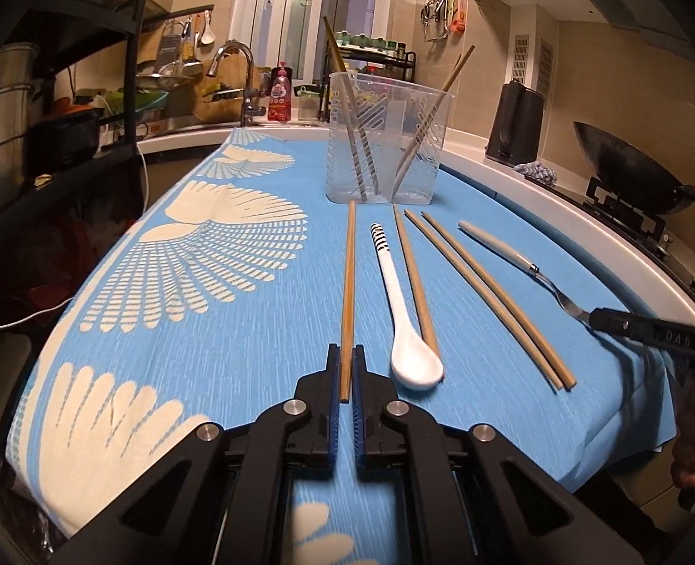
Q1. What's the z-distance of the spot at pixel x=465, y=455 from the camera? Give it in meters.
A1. Maybe 0.062 m.

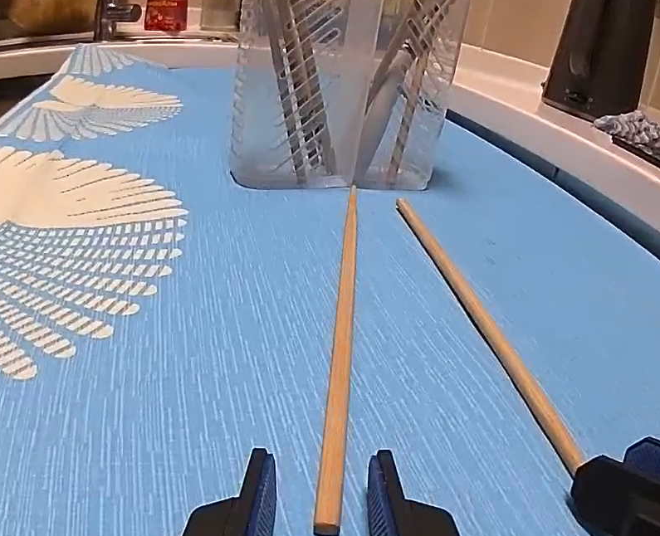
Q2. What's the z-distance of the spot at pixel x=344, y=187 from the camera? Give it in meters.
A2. Maybe 0.341 m.

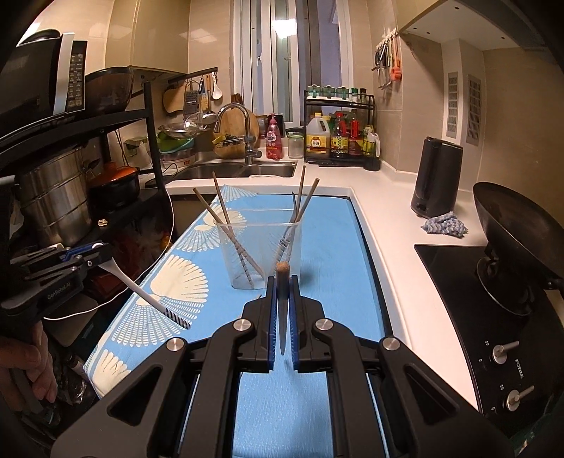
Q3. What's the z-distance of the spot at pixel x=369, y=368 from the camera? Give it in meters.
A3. Maybe 0.063 m.

